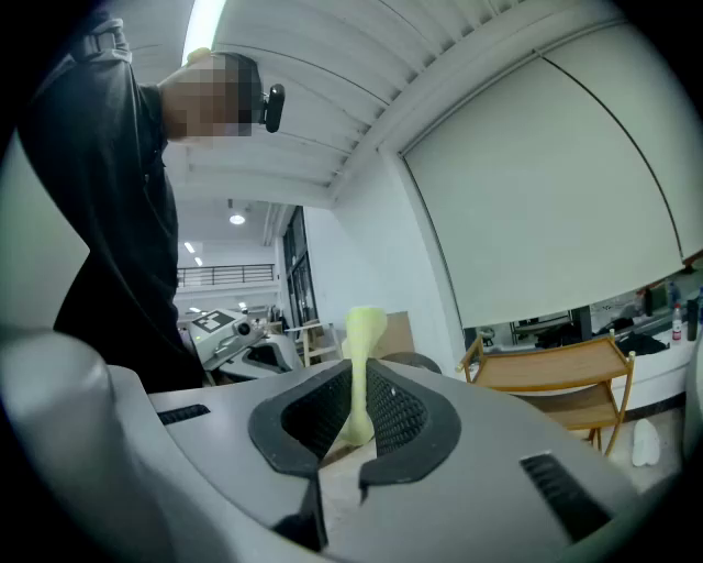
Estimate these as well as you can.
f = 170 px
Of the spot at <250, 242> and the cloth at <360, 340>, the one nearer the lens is the cloth at <360, 340>.
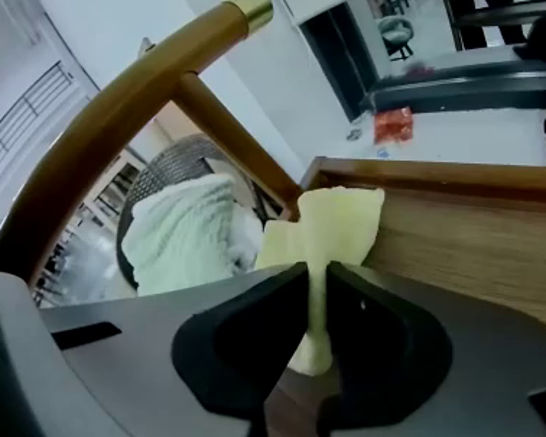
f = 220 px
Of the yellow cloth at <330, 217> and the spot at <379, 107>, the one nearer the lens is the yellow cloth at <330, 217>.
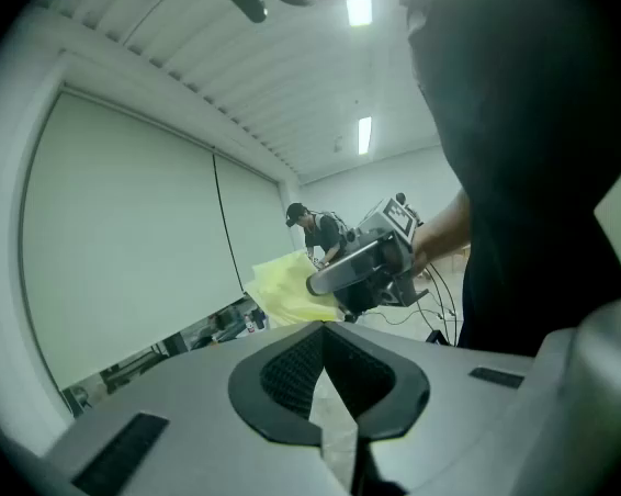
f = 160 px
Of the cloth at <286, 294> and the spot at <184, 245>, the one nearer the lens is the cloth at <286, 294>.
